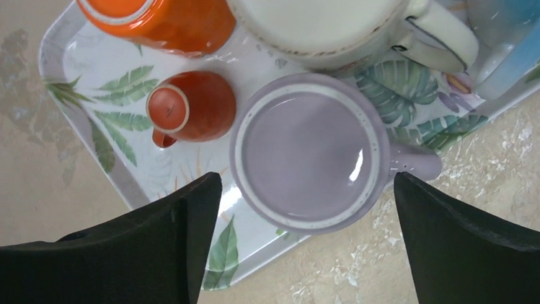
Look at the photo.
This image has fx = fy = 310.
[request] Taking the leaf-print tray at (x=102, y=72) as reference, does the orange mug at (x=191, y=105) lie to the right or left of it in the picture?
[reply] right
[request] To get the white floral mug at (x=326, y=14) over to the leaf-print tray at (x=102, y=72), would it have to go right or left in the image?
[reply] left
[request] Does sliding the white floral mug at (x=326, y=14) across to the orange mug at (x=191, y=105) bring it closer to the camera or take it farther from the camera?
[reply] farther
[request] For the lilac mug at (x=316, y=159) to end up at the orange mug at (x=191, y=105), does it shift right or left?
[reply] left
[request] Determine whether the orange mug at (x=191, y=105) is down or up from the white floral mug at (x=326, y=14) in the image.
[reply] down
